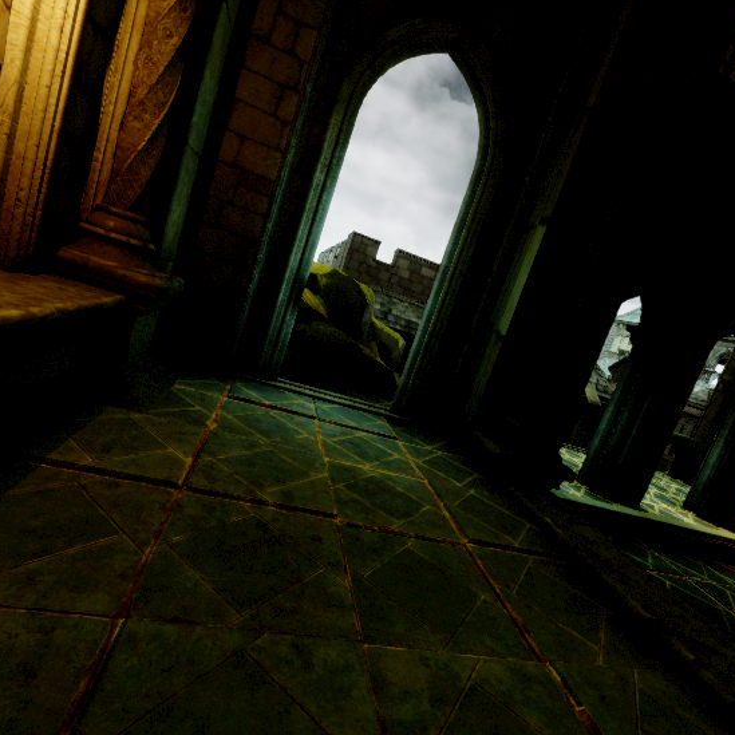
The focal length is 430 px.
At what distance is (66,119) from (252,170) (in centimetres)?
224

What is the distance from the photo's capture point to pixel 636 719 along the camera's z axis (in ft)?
6.89

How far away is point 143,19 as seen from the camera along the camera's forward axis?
3800mm

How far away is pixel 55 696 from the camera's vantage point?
4.85 ft

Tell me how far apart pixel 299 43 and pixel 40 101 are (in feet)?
10.3

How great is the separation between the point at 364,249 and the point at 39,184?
16.6 metres

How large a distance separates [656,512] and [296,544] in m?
8.46

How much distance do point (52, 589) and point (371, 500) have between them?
225 centimetres

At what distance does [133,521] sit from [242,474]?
0.92 metres

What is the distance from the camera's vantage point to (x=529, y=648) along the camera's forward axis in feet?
8.10

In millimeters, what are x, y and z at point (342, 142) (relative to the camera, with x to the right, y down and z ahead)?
(-325, -2922, 5623)

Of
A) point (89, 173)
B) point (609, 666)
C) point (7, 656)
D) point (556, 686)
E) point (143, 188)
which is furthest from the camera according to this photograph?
point (143, 188)

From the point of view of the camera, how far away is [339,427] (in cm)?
528

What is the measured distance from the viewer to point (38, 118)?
308 centimetres

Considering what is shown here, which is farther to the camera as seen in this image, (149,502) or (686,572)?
(686,572)

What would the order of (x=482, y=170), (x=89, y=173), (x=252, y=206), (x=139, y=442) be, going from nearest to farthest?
(x=139, y=442) < (x=89, y=173) < (x=252, y=206) < (x=482, y=170)

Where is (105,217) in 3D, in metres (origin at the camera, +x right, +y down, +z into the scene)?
(-2.37, -1.35, 3.99)

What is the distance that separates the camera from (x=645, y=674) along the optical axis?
2469 millimetres

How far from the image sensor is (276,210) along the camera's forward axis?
18.1ft

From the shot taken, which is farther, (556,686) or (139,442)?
(139,442)

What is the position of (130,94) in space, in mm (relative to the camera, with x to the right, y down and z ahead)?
(-2098, -2422, 3924)

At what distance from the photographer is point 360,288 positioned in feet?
38.9

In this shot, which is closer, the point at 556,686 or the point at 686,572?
the point at 556,686
